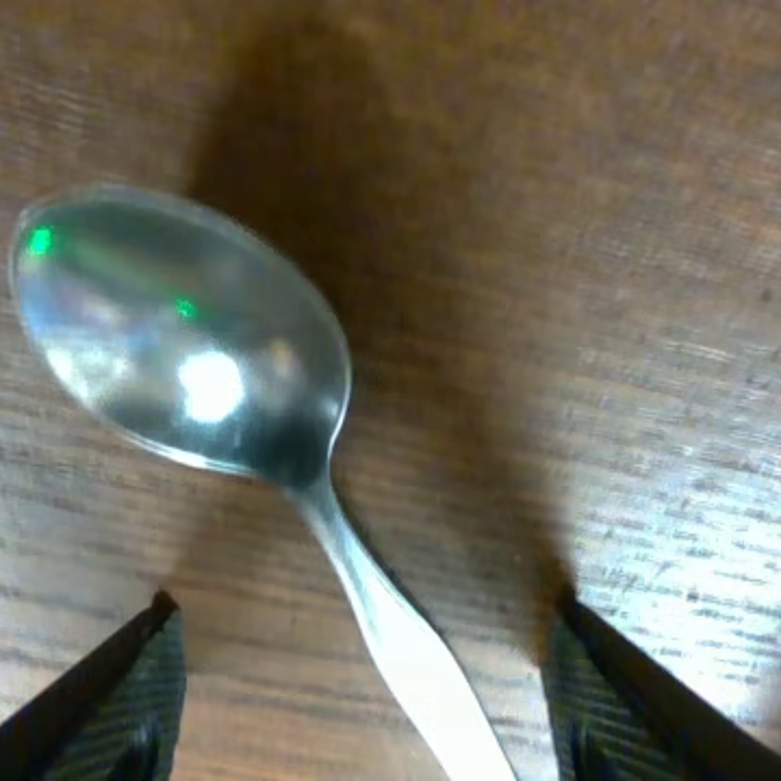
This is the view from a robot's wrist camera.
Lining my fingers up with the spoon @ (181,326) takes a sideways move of 1.9 cm left.
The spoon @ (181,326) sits 7.3 cm from the camera.
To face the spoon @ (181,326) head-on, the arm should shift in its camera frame up.
